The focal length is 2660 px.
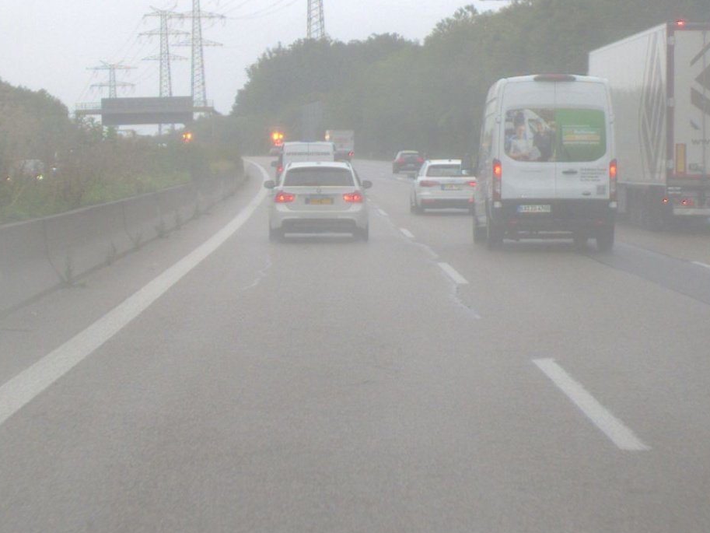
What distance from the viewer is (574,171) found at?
40.2 meters

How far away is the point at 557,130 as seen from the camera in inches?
1582

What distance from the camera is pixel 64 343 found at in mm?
21865

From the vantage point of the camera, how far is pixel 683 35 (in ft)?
160

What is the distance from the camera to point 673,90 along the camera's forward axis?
48.9 metres

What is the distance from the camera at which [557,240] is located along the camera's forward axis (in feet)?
132

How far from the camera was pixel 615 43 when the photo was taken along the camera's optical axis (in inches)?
1933

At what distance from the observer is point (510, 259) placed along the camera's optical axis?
49.2 m

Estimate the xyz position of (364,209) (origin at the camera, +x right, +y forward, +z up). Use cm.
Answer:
(16, 4481, 95)

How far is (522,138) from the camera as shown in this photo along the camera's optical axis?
4017 centimetres
